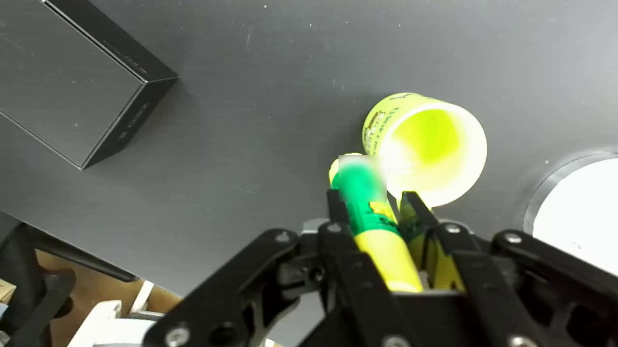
Judging by eye, the glue stick @ column 386, row 258 is 12.6 cm from the camera.
The distance from the camera to pixel column 408, row 265 is 12.6 cm.
Relative to the camera, pixel column 427, row 54 sits at a depth of 35.0 cm.
The z-distance from the camera to the open mug @ column 429, row 144 is 36.6 cm.
The camera sees pixel column 220, row 167 at a depth of 38.7 cm.
In this photo, of pixel column 164, row 299 and pixel column 251, row 248, the more distant one is pixel column 164, row 299.
In this image, the depth of pixel column 447, row 288 is roughly 10.8 cm.
